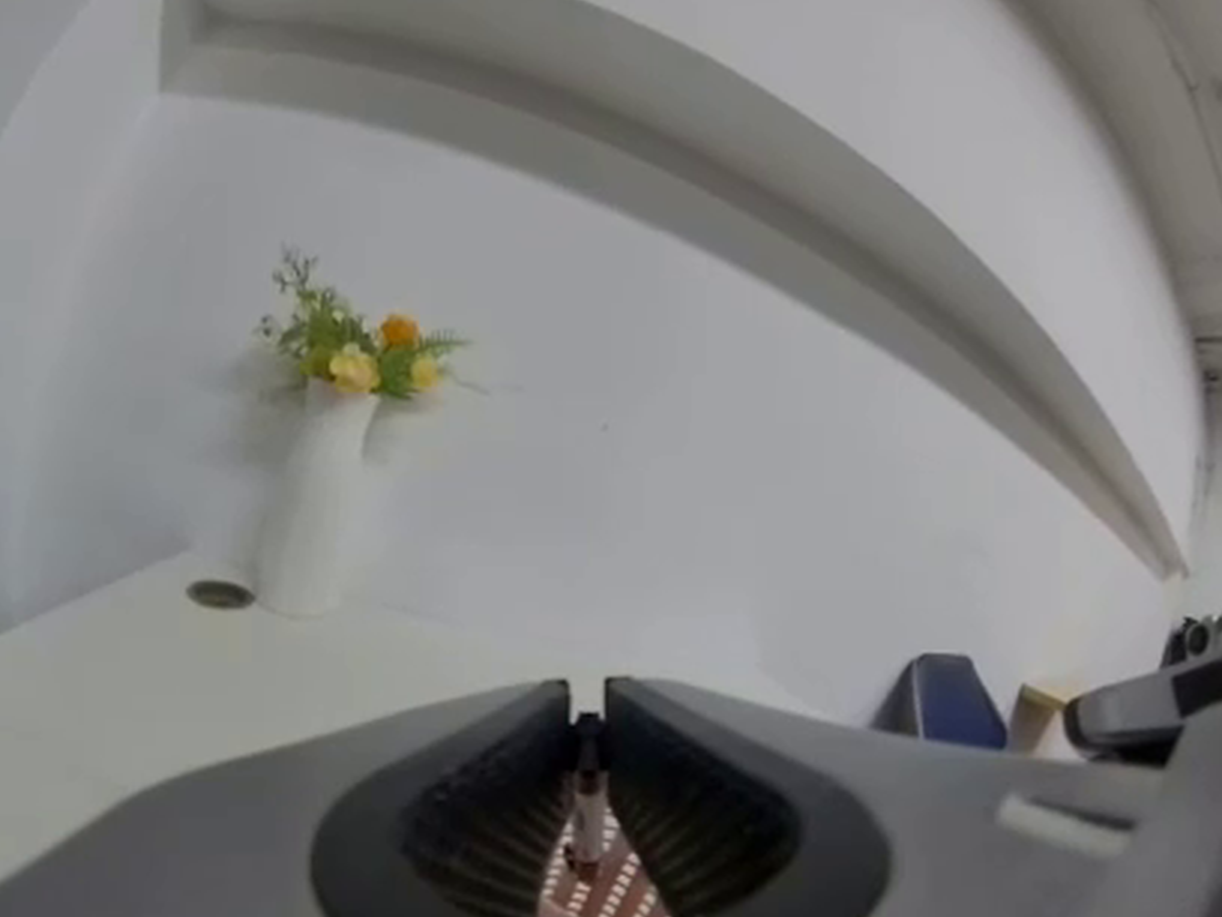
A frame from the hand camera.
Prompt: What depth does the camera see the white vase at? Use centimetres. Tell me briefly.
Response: 41.0 centimetres or so.

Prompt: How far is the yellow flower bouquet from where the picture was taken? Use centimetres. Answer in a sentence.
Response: That's 39.9 centimetres.

